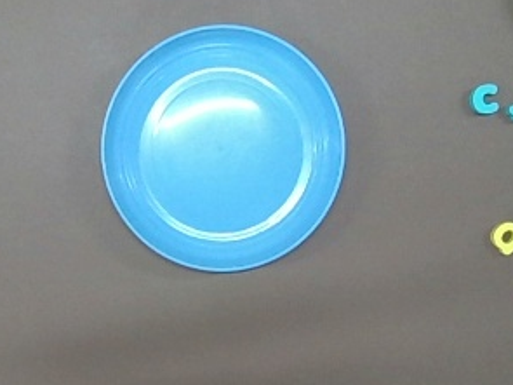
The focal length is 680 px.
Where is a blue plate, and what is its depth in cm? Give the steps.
Pixel: (223, 133)
Opposite edges: (222, 25), (222, 270)
Size in the image = 270 - 25 = 245 px
True size ≈ 19.9 cm
Distance = focal length * true size / size in the image = 680 * 19.9 / 245 = 55.2 cm
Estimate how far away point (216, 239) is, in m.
0.572
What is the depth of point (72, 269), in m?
0.583
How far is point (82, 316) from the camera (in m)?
0.588
